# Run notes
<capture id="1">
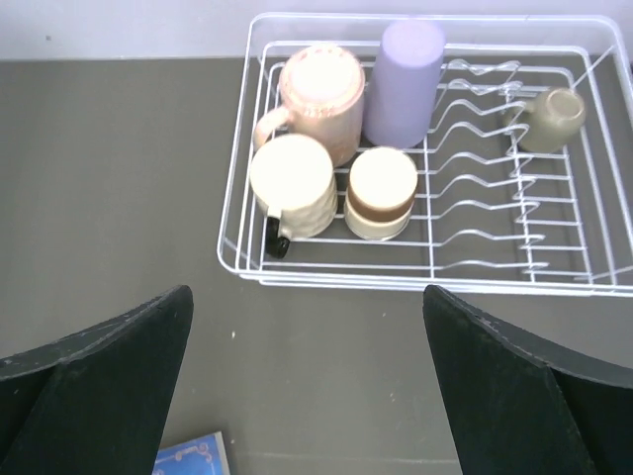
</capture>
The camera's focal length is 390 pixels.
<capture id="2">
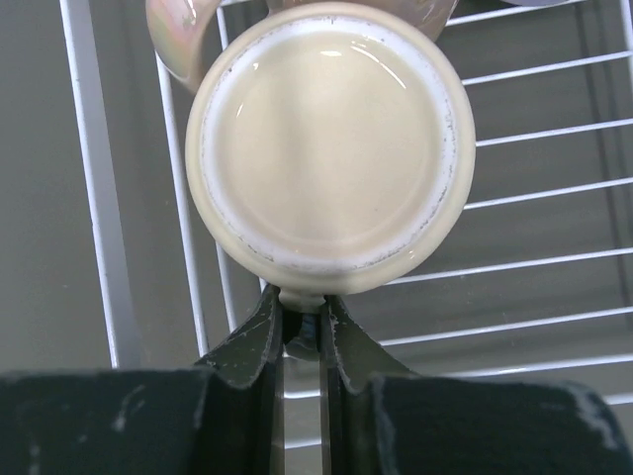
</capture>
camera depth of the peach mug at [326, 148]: 0.104 m
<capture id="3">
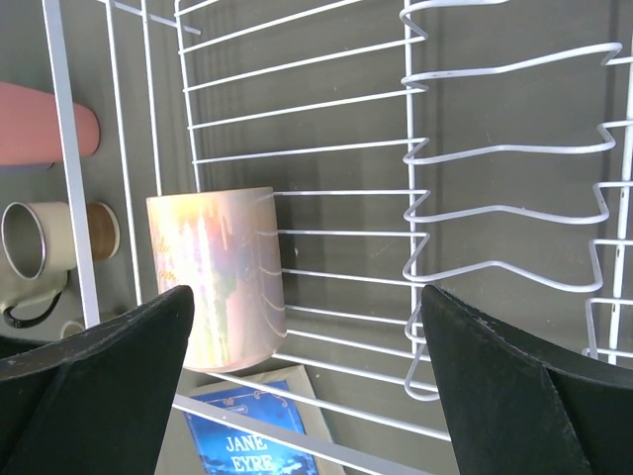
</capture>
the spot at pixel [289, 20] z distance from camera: 0.289 m
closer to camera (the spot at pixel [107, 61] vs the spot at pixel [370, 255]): the spot at pixel [370, 255]
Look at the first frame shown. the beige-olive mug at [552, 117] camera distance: 0.424 m
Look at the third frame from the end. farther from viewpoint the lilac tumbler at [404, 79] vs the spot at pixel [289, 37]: the spot at pixel [289, 37]
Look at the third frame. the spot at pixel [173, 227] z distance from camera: 0.234 m
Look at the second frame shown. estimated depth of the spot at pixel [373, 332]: 0.207 m
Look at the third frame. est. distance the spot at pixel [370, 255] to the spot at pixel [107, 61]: 0.340 m
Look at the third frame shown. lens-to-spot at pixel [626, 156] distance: 0.204 m
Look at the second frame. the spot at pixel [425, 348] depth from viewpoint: 0.206 m
